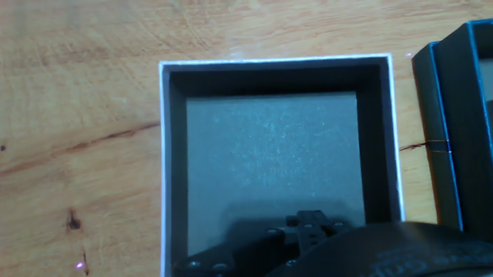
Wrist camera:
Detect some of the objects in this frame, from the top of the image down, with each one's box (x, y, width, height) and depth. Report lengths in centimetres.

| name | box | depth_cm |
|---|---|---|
| dark blue box | [413, 19, 80, 222] | 24.3 |
| white open box | [159, 54, 245, 223] | 28.4 |

